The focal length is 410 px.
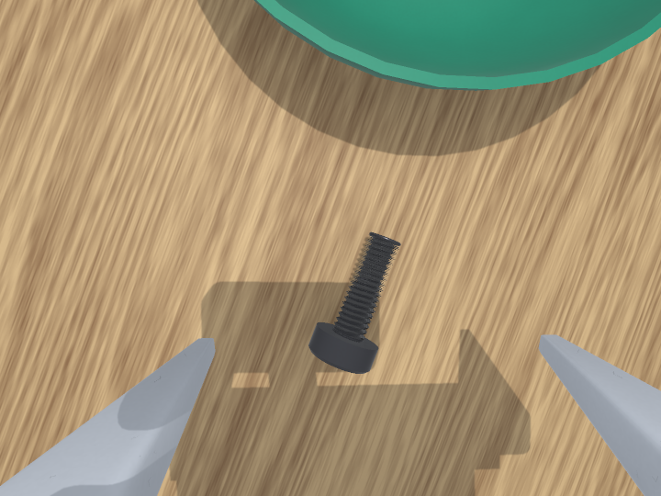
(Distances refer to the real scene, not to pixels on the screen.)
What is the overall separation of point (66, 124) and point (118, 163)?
21mm

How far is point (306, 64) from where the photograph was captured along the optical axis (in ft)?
0.49

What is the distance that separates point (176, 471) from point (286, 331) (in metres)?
0.07

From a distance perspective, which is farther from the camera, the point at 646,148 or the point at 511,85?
the point at 646,148

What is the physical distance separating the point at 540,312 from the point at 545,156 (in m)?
0.06

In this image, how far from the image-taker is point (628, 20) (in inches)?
4.50

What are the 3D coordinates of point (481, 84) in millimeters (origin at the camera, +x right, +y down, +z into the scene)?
(37, -40, 103)

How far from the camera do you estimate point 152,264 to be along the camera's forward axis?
0.484ft

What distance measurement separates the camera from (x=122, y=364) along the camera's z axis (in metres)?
0.15

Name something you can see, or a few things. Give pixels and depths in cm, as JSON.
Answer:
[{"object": "bolt", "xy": [356, 313], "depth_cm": 13.8}]

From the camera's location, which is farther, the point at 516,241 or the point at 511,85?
the point at 516,241

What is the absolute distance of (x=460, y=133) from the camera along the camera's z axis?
15.5 centimetres

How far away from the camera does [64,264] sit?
14.5cm

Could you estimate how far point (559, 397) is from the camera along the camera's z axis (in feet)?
0.53

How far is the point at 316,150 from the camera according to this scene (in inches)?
5.94

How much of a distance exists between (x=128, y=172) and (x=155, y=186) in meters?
0.01

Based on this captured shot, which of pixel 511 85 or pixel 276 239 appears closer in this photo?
pixel 511 85

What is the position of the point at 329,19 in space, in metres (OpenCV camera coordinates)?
(0.000, -0.073, 0.133)
